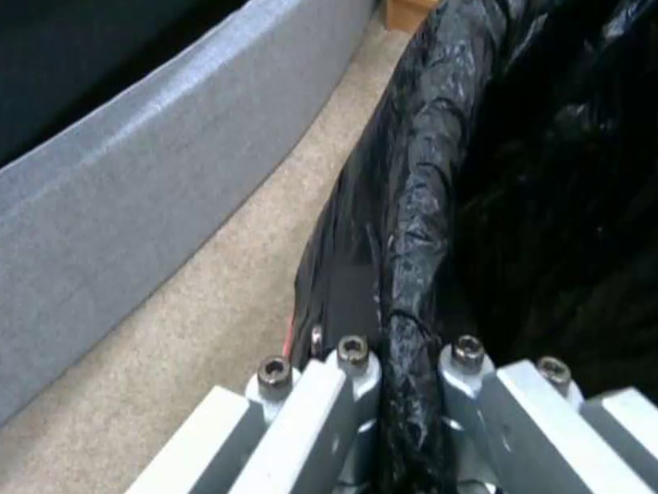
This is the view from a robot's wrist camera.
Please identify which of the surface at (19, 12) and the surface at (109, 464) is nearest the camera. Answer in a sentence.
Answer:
In the depth comparison of the surface at (19, 12) and the surface at (109, 464), the closer one is the surface at (19, 12).
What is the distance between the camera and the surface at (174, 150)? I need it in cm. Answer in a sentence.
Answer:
From the viewpoint of this photo, the surface at (174, 150) is 46.9 centimetres away.
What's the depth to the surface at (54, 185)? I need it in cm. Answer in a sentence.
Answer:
From where the picture was taken, the surface at (54, 185) is about 38.6 centimetres away.
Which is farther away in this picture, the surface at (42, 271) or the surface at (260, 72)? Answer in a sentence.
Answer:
Between the surface at (42, 271) and the surface at (260, 72), the more distant from the lens is the surface at (260, 72).
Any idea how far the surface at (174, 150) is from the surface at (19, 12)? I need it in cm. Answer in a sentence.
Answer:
The surface at (174, 150) and the surface at (19, 12) sit about 16.3 centimetres from each other.
